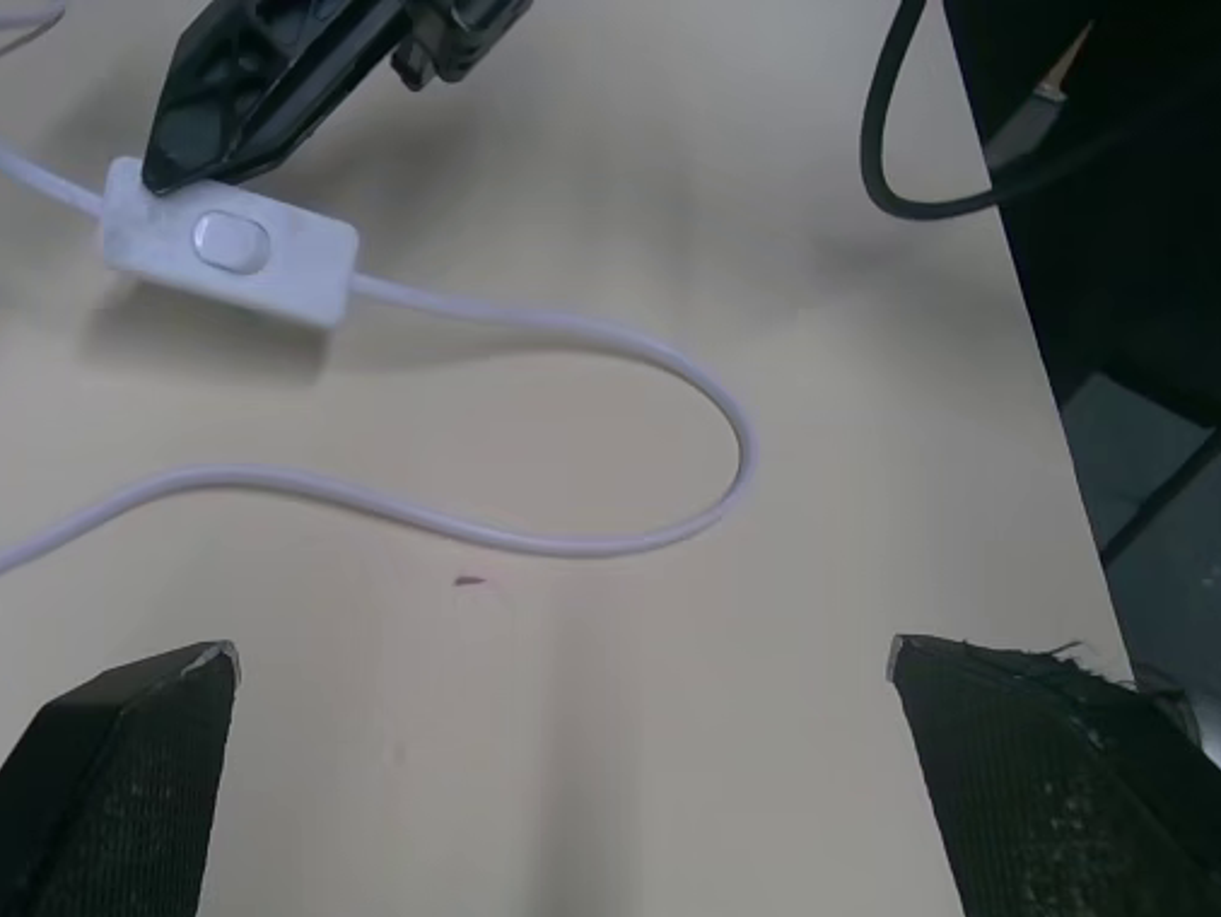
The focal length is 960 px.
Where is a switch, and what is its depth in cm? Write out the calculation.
Location: (230, 237)
Edges: (193, 230), (268, 255)
Size in the image = √((268 - 193)² + (255 - 230)²) = 79 px
True size ≈ 1.8 cm
Depth = focal length × true size / size in the image = 960 × 1.8 / 79 = 21.9 cm
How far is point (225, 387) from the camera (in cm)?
23.2
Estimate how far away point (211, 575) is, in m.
0.20
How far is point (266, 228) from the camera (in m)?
0.22
